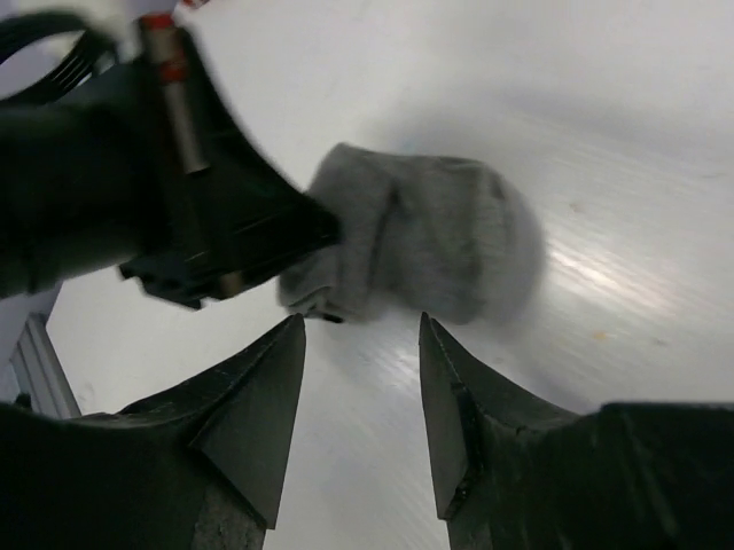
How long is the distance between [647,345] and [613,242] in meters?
0.043

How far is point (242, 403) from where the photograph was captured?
0.275 ft

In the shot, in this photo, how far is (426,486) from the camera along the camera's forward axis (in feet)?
0.696

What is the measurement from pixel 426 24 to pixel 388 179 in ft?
0.353

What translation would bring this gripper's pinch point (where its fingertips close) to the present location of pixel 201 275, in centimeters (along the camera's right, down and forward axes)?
(-5.5, -1.7, 0.6)

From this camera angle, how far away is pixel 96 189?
0.451ft

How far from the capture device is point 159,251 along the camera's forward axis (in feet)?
0.534

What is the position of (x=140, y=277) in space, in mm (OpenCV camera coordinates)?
(-97, 2, 184)

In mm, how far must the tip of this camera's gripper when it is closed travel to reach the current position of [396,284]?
88

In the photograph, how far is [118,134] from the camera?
0.471 ft

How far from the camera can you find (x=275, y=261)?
8.07 inches

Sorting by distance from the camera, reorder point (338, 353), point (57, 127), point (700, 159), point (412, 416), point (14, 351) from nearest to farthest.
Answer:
point (57, 127) < point (700, 159) < point (412, 416) < point (338, 353) < point (14, 351)

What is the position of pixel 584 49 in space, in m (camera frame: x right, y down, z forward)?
(0.095, -0.102, 0.204)

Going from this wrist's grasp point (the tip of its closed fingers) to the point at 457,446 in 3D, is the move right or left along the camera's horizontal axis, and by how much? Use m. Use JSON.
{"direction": "right", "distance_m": 0.019}

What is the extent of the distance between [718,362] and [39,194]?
0.731 feet

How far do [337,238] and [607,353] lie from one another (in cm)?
13.6

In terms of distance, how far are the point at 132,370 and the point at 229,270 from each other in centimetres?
30.4

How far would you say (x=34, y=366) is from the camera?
0.535 metres

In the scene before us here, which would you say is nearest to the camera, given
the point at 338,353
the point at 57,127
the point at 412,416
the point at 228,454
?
the point at 228,454

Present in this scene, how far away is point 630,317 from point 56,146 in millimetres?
205

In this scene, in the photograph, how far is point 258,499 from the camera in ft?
0.311

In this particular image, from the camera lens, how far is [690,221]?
0.167 m

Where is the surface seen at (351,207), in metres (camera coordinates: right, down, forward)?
(-0.013, -0.033, 0.233)

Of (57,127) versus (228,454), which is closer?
(228,454)

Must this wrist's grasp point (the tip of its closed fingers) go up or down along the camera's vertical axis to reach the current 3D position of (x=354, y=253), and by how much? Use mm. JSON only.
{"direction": "up", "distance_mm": 28}

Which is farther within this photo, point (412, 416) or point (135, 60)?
point (412, 416)

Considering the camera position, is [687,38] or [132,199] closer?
[132,199]
